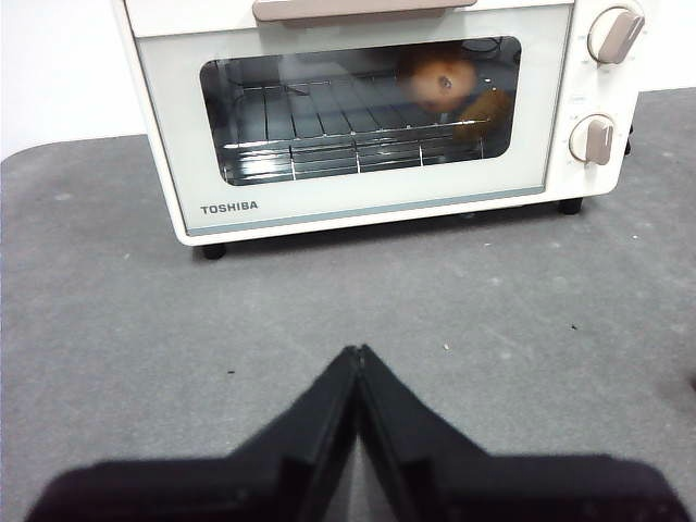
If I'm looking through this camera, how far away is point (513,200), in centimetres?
40.7
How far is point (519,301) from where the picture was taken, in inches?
13.5
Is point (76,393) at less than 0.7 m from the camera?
Yes.
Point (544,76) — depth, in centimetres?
35.5
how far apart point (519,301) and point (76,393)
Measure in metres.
0.287
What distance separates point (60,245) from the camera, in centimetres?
44.5
